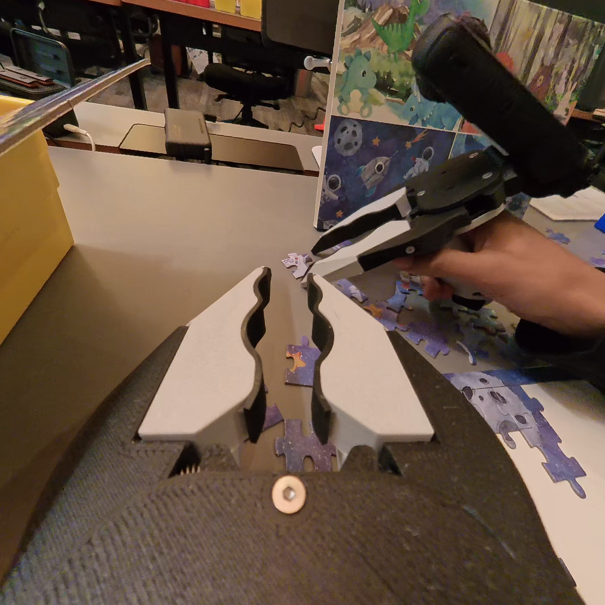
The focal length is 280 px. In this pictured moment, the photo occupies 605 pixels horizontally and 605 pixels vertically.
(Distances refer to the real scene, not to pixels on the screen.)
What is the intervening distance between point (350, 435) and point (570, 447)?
0.745 feet

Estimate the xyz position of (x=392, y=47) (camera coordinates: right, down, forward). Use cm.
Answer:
(8.0, -23.1, 25.8)

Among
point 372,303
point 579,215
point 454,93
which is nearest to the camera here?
point 454,93

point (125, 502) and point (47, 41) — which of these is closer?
point (125, 502)

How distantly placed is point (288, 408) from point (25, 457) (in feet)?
0.448

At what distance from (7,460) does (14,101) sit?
201 millimetres

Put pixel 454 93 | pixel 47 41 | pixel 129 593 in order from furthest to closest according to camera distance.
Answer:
pixel 47 41 > pixel 454 93 > pixel 129 593

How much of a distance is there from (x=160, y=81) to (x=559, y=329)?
12.972 ft

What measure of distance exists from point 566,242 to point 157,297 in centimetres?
54.8

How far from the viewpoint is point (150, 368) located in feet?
0.257

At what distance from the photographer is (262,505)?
1.91 inches

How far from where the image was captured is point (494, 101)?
152mm

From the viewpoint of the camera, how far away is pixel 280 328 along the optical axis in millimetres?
222

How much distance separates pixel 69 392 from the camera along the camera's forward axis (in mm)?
160

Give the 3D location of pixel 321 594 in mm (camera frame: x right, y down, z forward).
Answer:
(3, 41, 40)

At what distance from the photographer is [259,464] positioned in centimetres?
15.6

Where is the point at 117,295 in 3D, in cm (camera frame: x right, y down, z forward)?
(-14.2, -0.5, 21.1)

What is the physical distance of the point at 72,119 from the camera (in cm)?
36.0

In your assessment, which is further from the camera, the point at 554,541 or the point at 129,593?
the point at 554,541

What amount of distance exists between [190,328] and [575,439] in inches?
10.67

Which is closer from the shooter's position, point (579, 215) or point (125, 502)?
point (125, 502)

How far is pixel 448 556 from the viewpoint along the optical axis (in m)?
0.044

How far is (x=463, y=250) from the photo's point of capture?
0.214 meters
